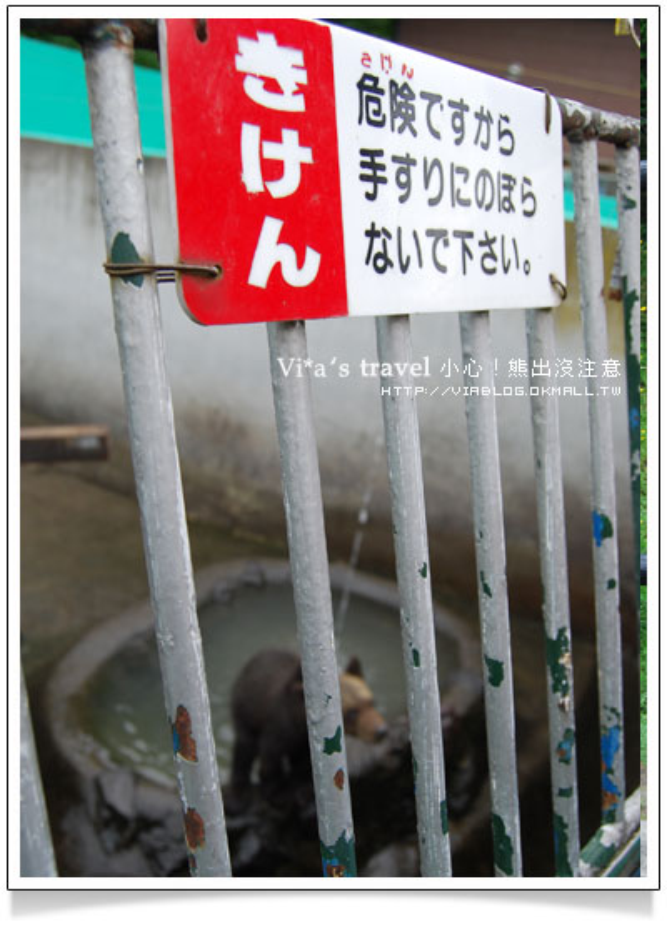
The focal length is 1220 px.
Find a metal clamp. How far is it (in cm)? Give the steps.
Location: (160, 271)
Edges: (104, 267), (220, 272)
Size in pixels = sqrt((220 - 104)^2 + (272 - 267)^2) = 116 px
Physical size: about 9.3 cm
Distance from the camera = focal length * physical size / size in pixels = 1220 * 9.3 / 116 = 97.8 cm
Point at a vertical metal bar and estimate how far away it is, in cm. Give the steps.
Location: (157, 442)
Edges: (104, 22), (210, 869)
Size in pixels = sqrt((210 - 104)^2 + (869 - 22)^2) = 854 px
Physical size: about 68.1 cm
Distance from the camera = focal length * physical size / size in pixels = 1220 * 68.1 / 854 = 97.3 cm
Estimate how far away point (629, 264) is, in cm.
136.0
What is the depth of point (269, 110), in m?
1.00
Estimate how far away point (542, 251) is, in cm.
122.9
